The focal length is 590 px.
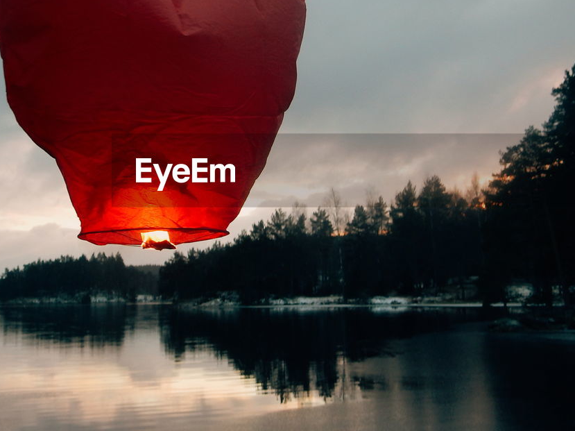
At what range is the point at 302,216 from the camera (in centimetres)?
5753

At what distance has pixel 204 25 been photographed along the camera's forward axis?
1075 mm

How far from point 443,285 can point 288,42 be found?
57.0 m

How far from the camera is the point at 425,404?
10.1 m

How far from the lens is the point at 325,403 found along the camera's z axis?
1015cm

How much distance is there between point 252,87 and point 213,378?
12.5 meters

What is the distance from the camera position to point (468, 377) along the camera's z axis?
12712 mm

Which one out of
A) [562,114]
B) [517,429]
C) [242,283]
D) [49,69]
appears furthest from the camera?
[242,283]

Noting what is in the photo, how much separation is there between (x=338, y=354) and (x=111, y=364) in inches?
247

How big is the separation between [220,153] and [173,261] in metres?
66.8

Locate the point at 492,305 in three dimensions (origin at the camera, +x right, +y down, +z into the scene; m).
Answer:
(14.23, 6.15, 42.67)

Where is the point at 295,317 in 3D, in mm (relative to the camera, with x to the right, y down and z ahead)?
(410, 6133, 36279)

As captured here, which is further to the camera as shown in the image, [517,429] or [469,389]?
[469,389]

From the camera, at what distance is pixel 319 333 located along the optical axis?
2392cm

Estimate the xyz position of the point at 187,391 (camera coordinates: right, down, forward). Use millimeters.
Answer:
(-1944, 3387, 11508)

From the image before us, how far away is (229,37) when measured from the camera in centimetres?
110

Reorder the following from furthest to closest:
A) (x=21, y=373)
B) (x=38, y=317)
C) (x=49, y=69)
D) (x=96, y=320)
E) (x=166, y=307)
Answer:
(x=166, y=307), (x=38, y=317), (x=96, y=320), (x=21, y=373), (x=49, y=69)

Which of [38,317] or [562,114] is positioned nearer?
[562,114]

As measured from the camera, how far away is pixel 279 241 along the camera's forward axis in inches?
2096

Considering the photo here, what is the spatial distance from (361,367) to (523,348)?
6297 mm

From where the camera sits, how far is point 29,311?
68.7m

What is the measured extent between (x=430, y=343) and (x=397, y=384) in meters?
7.72
